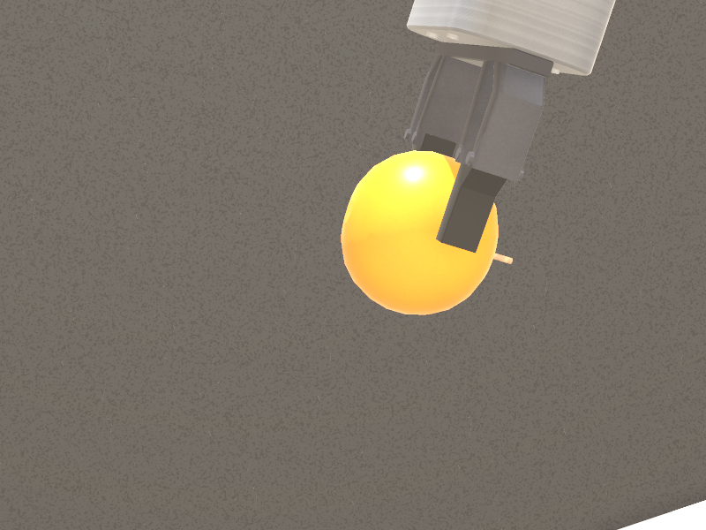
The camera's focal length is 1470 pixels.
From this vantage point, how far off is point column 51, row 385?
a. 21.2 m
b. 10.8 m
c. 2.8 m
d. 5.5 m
c. 2.8 m
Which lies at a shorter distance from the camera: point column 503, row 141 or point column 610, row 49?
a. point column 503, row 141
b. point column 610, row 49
a. point column 503, row 141
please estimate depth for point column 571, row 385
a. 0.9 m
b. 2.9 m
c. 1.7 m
b. 2.9 m
